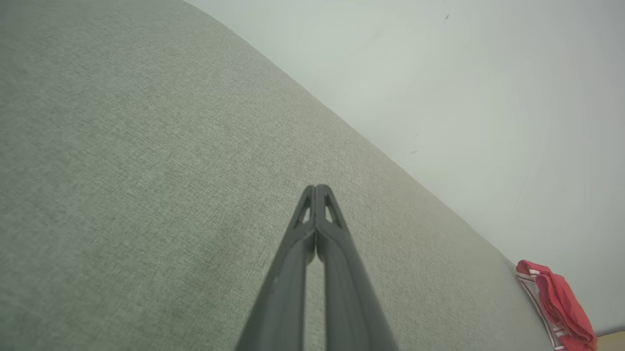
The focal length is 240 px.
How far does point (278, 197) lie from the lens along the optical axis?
0.211 metres

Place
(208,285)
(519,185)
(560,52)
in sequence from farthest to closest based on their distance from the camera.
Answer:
(519,185) → (560,52) → (208,285)

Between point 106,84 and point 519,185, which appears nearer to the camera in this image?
point 106,84

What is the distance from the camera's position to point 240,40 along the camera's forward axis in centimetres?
39.1

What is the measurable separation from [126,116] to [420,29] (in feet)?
1.797

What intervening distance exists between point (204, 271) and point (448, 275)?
0.986ft

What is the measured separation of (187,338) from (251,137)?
0.171m

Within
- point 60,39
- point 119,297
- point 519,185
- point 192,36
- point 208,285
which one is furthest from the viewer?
point 519,185

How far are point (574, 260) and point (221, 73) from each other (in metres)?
1.164

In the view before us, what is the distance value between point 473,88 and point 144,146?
2.080 ft

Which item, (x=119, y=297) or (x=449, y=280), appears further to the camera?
(x=449, y=280)

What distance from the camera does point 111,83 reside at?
182 millimetres

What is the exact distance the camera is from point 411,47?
50.3 centimetres

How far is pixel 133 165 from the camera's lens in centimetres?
15.6

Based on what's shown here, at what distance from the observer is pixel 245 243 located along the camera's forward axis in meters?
0.171

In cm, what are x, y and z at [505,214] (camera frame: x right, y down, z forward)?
(58.2, 8.9, 70.1)

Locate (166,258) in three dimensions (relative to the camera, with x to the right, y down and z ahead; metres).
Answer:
(-0.087, 0.043, 0.139)

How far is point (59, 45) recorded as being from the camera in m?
0.176

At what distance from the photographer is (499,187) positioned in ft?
2.152

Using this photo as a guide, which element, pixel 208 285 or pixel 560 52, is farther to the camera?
pixel 560 52

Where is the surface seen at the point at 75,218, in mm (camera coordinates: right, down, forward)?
(-129, 18, 124)

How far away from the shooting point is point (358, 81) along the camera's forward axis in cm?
56.2

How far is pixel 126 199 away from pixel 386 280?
223mm
